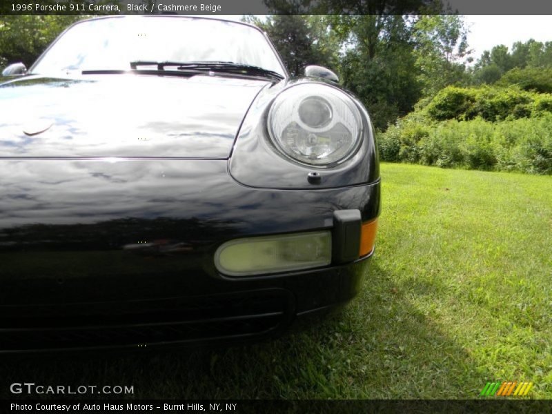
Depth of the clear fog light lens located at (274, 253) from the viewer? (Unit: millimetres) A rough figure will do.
1145 mm
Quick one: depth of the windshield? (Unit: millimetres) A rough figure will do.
1981 mm
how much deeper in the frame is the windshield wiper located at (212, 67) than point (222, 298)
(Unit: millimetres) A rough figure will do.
719 mm
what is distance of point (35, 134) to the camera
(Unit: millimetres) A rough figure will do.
1236 mm
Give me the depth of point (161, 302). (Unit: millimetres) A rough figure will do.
1112 mm
